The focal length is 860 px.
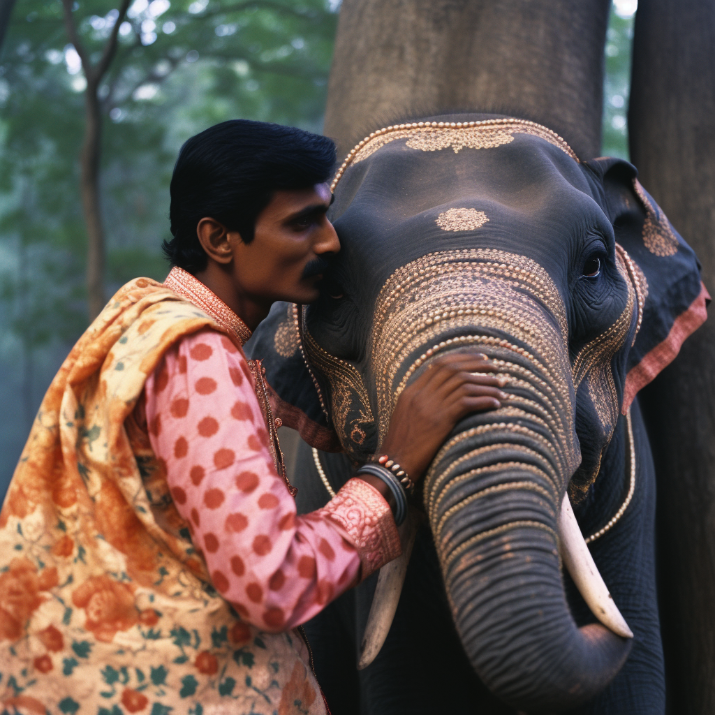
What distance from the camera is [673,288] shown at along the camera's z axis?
2588 mm

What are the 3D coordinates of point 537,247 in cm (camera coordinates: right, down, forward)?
(40, -24, 191)

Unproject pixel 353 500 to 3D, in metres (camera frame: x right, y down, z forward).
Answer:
(-0.01, 0.26, 1.55)

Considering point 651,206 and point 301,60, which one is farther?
point 301,60

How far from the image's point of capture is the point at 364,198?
2.19 m

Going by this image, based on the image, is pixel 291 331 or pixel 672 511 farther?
pixel 672 511

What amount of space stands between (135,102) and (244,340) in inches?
362

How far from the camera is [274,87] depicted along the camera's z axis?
10.8 meters

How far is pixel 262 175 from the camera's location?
5.71 ft

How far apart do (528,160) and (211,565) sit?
1.30 metres

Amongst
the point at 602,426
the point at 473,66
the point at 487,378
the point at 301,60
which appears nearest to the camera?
the point at 487,378

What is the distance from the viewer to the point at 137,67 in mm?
10281

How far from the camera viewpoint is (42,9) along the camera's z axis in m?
8.53

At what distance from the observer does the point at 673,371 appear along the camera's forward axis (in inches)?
129

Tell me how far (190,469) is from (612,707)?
173 cm

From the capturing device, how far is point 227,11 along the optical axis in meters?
8.34

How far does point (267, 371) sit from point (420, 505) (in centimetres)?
101

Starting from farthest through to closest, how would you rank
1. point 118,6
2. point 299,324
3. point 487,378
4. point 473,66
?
point 118,6 > point 473,66 > point 299,324 > point 487,378

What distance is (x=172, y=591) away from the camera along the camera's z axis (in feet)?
5.19

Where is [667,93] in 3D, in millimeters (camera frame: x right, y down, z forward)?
(1312, -1119, 3654)

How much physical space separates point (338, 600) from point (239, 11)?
26.3 feet

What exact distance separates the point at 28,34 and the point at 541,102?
6760 millimetres

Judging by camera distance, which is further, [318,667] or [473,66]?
[473,66]
